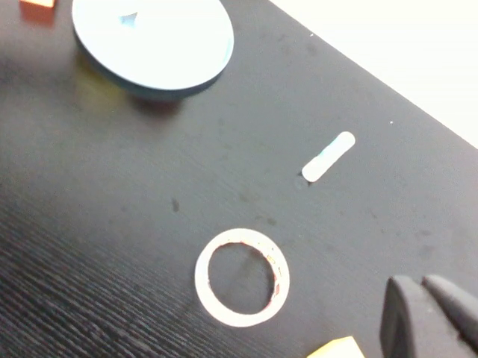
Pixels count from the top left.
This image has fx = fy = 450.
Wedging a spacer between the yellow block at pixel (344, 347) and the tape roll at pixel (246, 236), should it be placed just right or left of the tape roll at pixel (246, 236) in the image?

right

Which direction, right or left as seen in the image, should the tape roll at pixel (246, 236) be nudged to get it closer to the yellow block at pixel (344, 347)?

right

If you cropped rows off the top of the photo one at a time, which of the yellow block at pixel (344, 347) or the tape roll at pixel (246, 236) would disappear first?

the tape roll

